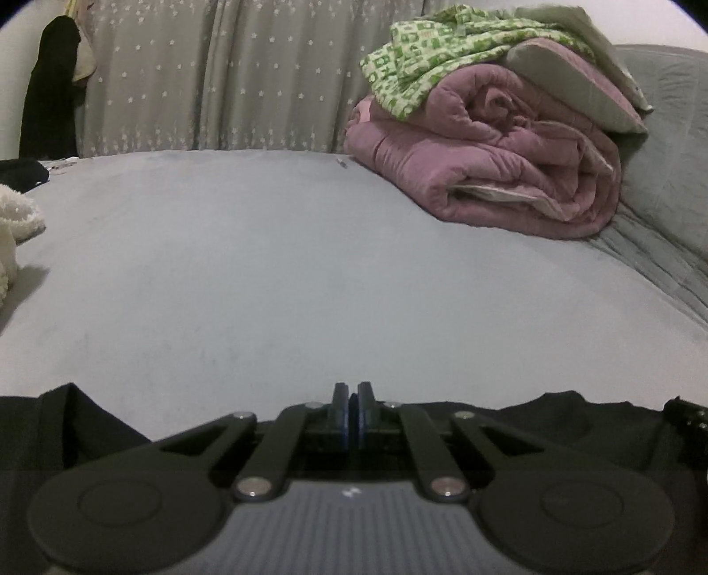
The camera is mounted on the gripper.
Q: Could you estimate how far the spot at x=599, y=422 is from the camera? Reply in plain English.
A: Seen from the camera, the spot at x=599, y=422 lies at a depth of 14.8 cm.
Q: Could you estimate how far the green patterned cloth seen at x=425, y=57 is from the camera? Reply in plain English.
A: Seen from the camera, the green patterned cloth seen at x=425, y=57 lies at a depth of 47.1 cm.
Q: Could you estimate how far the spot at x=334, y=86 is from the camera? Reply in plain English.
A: Seen from the camera, the spot at x=334, y=86 lies at a depth of 157.7 cm.
